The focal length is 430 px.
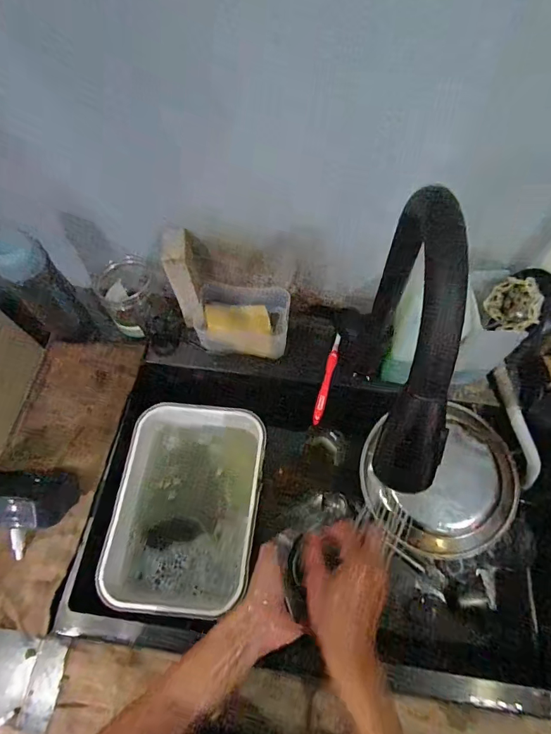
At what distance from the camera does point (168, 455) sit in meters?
0.686

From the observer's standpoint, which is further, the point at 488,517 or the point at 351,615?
the point at 488,517

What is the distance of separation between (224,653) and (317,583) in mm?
118

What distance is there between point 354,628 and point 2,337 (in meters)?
0.595

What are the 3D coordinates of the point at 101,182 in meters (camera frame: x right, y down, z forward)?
(-0.258, -0.273, 0.631)

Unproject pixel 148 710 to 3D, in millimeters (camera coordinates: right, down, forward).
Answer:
(-121, 326, 405)

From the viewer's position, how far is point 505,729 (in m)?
0.474

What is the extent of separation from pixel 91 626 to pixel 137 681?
0.093 meters

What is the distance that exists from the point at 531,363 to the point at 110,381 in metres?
0.639

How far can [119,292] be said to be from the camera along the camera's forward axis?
699mm

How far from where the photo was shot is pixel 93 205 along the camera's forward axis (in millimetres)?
633

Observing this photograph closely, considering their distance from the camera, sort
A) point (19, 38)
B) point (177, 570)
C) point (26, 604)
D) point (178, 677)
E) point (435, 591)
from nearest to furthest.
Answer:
point (178, 677), point (19, 38), point (26, 604), point (177, 570), point (435, 591)

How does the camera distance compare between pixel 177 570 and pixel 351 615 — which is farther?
pixel 177 570

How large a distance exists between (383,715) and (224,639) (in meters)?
0.165

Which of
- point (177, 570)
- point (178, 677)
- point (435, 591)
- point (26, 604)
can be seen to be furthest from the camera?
point (435, 591)

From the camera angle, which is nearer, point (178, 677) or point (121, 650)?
point (178, 677)

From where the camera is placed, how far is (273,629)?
458 millimetres

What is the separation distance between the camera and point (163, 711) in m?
0.406

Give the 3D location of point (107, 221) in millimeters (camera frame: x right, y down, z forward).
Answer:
(-260, -225, 659)

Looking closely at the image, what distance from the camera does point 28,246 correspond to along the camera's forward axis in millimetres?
557

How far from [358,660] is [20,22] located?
76.6cm

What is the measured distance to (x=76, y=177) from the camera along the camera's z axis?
23.58 inches

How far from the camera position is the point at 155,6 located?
1.924ft
